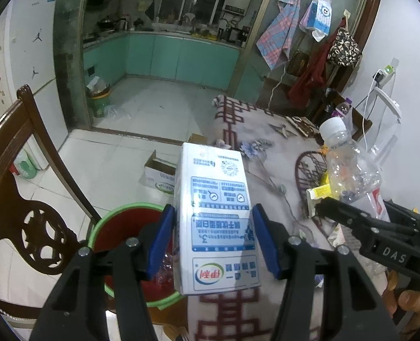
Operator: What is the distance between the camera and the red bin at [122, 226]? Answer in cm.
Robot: 40.0 centimeters.
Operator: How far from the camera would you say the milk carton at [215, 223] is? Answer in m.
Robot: Roughly 0.106 meters.
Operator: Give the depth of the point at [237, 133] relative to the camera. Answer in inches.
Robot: 21.1 inches.
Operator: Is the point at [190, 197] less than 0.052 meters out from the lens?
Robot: No
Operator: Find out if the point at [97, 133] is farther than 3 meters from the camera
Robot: No
